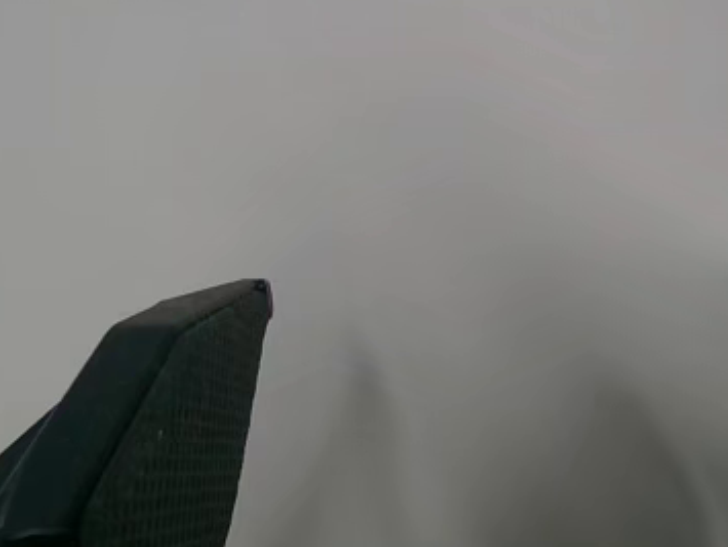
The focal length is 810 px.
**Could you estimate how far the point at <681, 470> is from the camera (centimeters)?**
11.2 centimeters

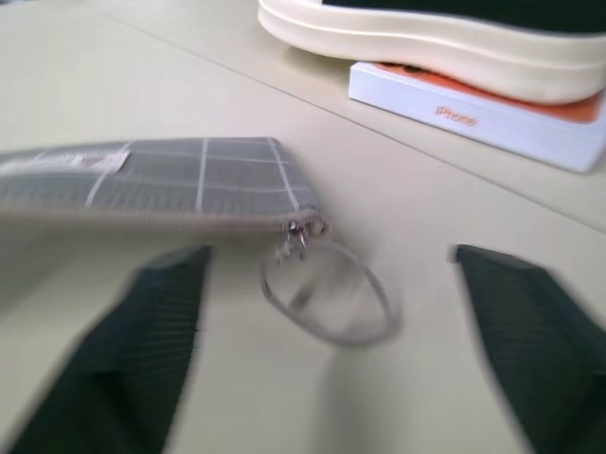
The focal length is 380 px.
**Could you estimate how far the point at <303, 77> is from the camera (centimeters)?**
30.2 centimeters

